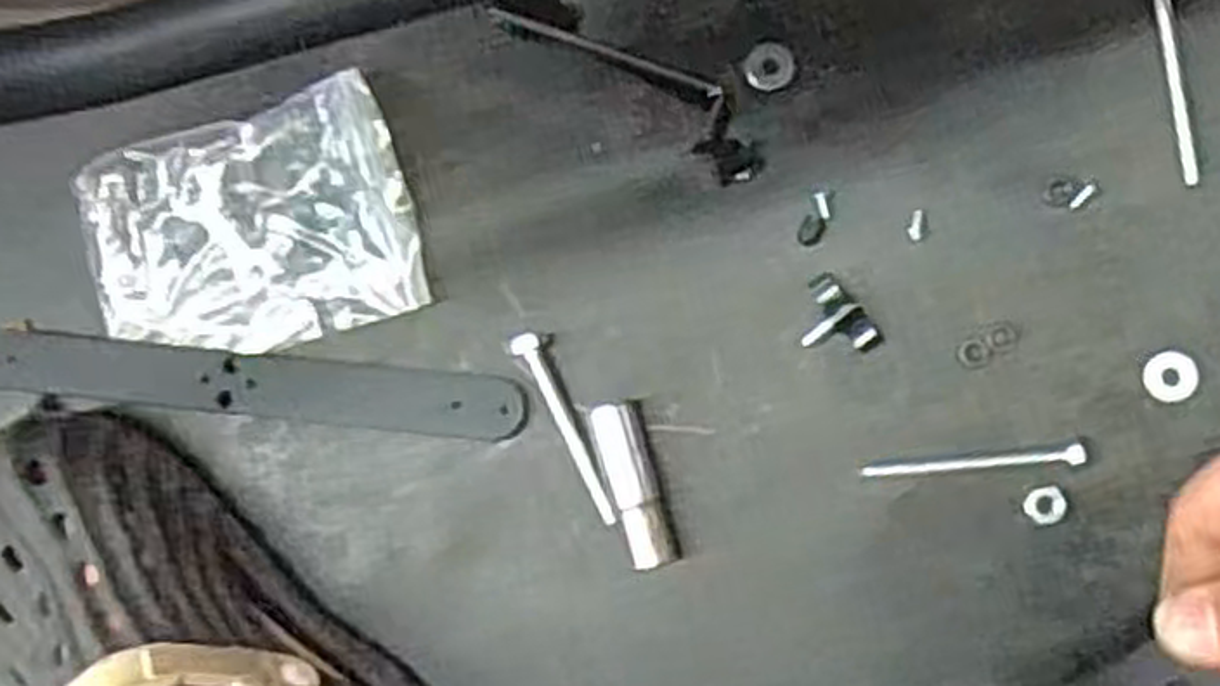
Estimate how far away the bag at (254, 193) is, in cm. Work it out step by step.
Edge pixels: (94, 285), (406, 182)
Physical size: about 16.2 cm
Apparent size = sqrt((406 - 94)^2 + (285 - 182)^2) = 329 px
Focal length: about 1290 px
Depth = focal length * physical size / apparent size = 1290 * 16.2 / 329 = 63.5 cm
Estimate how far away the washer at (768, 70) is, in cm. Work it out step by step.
Edge pixels: (740, 67), (797, 67)
Physical size: about 2.7 cm
Apparent size = 797 - 740 = 57 px
Depth = focal length * physical size / apparent size = 1290 * 2.7 / 57 = 61.1 cm
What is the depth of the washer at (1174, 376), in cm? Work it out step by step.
Edge pixels: (1141, 376), (1200, 376)
Physical size: about 2.6 cm
Apparent size = 1200 - 1141 = 59 px
Depth = focal length * physical size / apparent size = 1290 * 2.6 / 59 = 56.8 cm
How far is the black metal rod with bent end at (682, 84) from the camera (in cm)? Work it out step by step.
Edge pixels: (502, 0), (751, 180)
Physical size: about 14.6 cm
Apparent size = sqrt((751 - 502)^2 + (180 - 0)^2) = 307 px
Depth = focal length * physical size / apparent size = 1290 * 14.6 / 307 = 61.3 cm
